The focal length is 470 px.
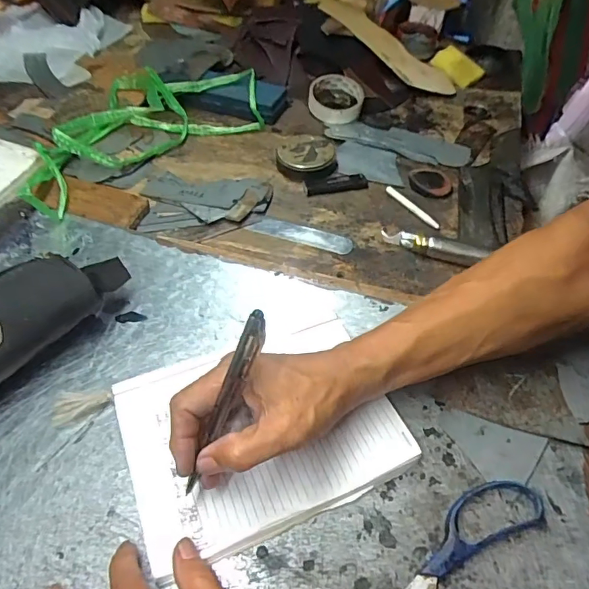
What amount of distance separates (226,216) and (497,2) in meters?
0.84

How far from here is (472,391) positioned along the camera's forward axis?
14.92 inches

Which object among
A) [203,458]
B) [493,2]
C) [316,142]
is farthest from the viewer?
[493,2]

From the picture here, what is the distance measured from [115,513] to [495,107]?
790 millimetres

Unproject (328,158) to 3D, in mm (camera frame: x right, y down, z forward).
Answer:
(43, -173, 600)

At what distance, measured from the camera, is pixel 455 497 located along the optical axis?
1.084 feet

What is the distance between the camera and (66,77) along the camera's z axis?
0.75m

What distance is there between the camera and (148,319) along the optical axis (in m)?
0.44

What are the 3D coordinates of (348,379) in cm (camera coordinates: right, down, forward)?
(3.6, 5.6, 31.3)

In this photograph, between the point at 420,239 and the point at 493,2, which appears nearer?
the point at 420,239

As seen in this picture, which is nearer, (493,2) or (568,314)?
(568,314)

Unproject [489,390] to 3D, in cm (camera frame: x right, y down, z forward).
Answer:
(15.6, 7.7, 37.8)

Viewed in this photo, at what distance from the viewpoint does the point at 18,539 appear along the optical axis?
0.32 meters

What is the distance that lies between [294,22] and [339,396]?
719mm

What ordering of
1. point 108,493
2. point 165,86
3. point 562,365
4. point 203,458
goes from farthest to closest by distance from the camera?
point 165,86 → point 562,365 → point 108,493 → point 203,458

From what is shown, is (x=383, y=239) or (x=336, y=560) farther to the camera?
(x=383, y=239)

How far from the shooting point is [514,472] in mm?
339

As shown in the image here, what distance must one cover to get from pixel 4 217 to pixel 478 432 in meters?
0.52

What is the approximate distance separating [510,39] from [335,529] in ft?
3.35

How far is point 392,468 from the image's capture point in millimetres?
336

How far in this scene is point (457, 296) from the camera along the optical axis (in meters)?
0.34

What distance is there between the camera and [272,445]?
280 mm

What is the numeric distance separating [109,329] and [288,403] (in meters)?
0.22
